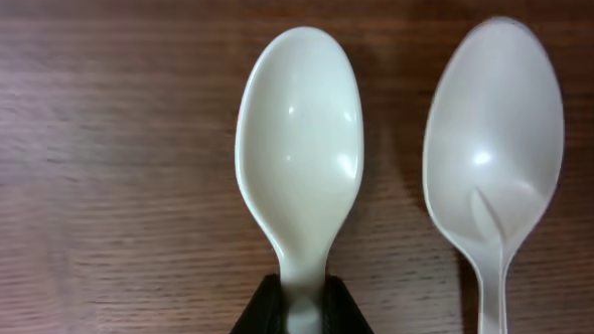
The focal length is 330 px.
> Estimate how far from the lens the spot at (446,8) is. In millimeters, please.
89
> The white spoon @ (494,163) is how far from the camera, in millimeters?
84
> How far does the camera sit from the cream spoon @ (299,142), in millimeters?
83
